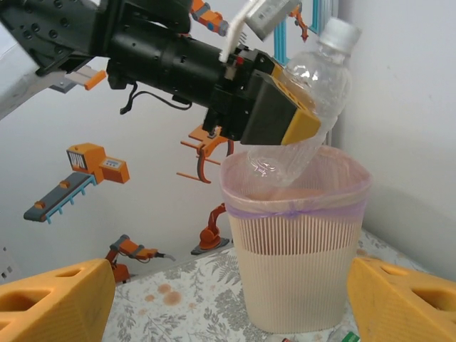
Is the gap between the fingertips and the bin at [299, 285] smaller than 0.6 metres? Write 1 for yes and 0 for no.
1

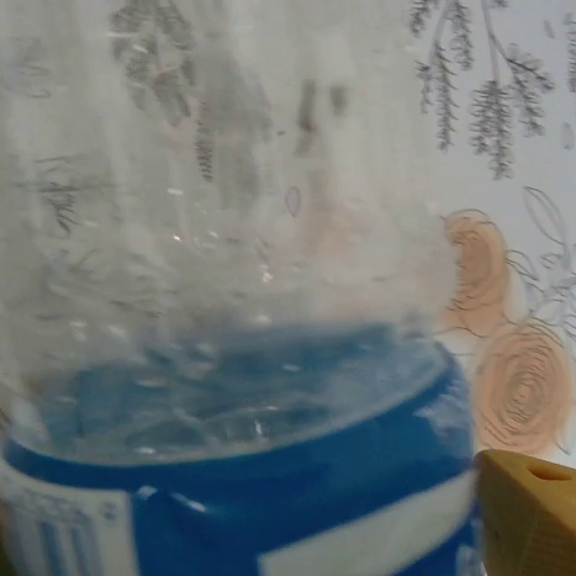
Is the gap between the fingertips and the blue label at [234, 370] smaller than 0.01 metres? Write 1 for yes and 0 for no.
0

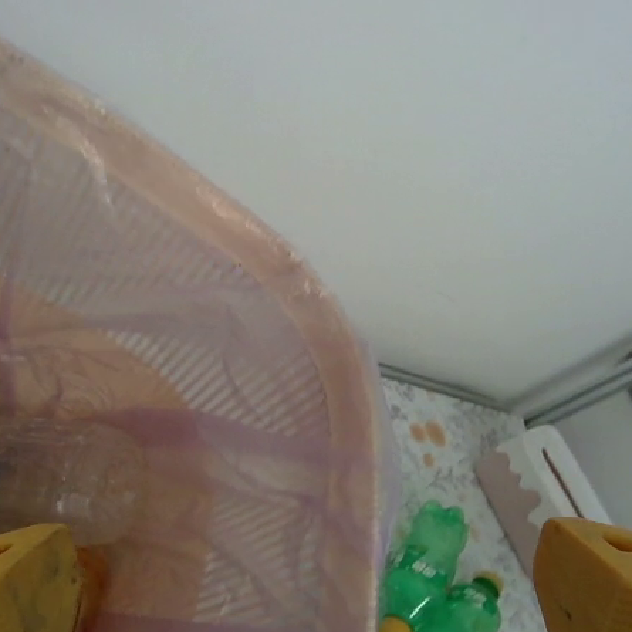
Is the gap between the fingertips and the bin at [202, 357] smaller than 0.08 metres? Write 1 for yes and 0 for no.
0

